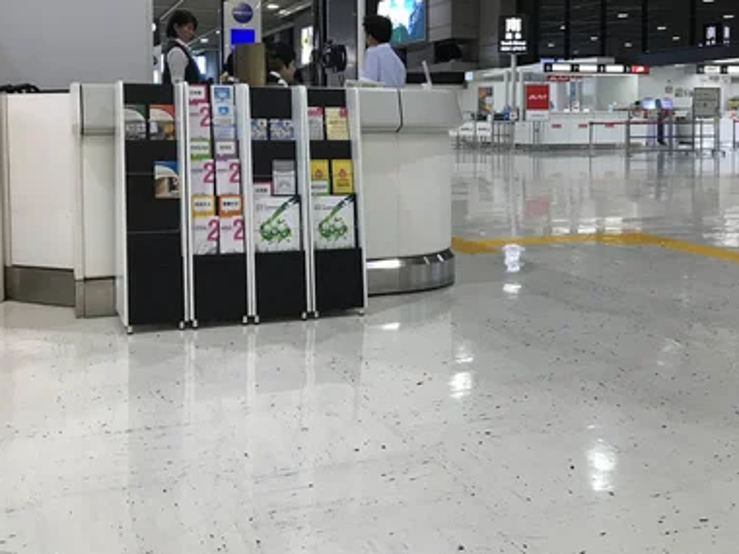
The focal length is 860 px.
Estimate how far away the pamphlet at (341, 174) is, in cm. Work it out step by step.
Opposite edges: (341, 159), (343, 194)
Actual span ≈ 16.8 cm
Span in the image = sqrt((343 - 341)^2 + (194 - 159)^2) = 35 px
Depth = focal length * actual span / span in the image = 860 * 16.8 / 35 = 412.8 cm
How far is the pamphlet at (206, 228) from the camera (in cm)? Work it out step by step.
Opposite edges: (205, 195), (206, 254)
Actual span ≈ 26.4 cm
Span in the image = sqrt((206 - 205)^2 + (254 - 195)^2) = 59 px
Depth = focal length * actual span / span in the image = 860 * 26.4 / 59 = 384.8 cm
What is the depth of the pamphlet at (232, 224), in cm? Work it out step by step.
Opposite edges: (230, 195), (231, 253)
Actual span ≈ 25.9 cm
Span in the image = sqrt((231 - 230)^2 + (253 - 195)^2) = 58 px
Depth = focal length * actual span / span in the image = 860 * 25.9 / 58 = 384.0 cm
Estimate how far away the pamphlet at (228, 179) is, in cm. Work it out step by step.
Opposite edges: (228, 159), (228, 195)
Actual span ≈ 16.4 cm
Span in the image = 195 - 159 = 36 px
Depth = focal length * actual span / span in the image = 860 * 16.4 / 36 = 391.8 cm
